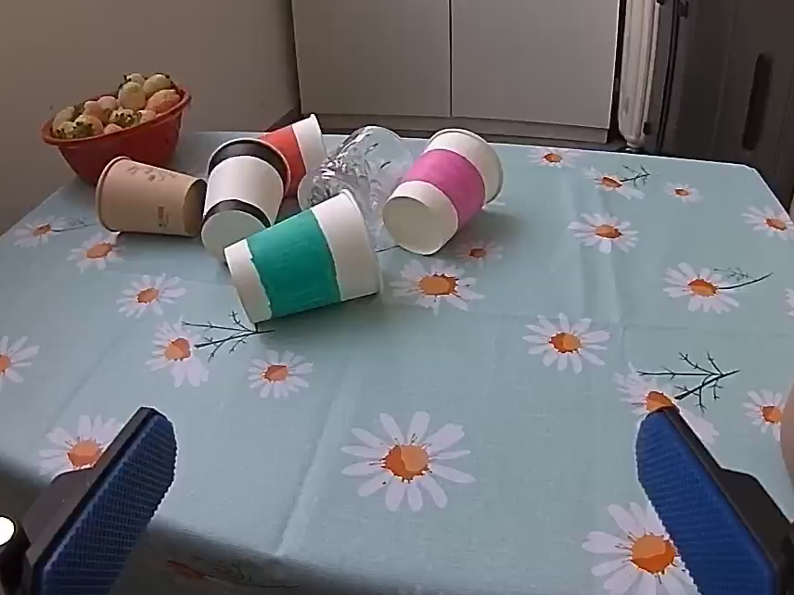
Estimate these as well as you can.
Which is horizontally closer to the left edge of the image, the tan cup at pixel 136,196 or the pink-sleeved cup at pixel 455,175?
the tan cup
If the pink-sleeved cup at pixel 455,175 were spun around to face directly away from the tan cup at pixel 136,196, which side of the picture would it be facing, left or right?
right
